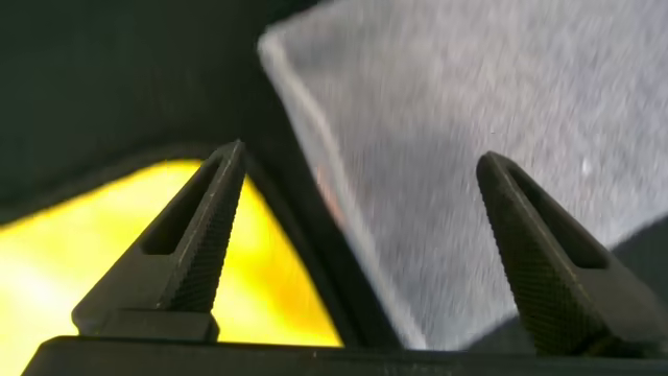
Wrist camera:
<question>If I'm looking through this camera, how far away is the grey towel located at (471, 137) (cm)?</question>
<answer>15.8 cm</answer>
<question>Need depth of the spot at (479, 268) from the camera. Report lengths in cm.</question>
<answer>15.3 cm</answer>
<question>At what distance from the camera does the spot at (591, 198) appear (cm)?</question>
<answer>16.4 cm</answer>
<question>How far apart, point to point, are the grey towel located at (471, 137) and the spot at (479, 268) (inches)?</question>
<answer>2.4 in</answer>
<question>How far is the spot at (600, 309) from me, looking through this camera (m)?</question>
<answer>0.068 m</answer>
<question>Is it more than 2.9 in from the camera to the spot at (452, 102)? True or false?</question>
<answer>true</answer>
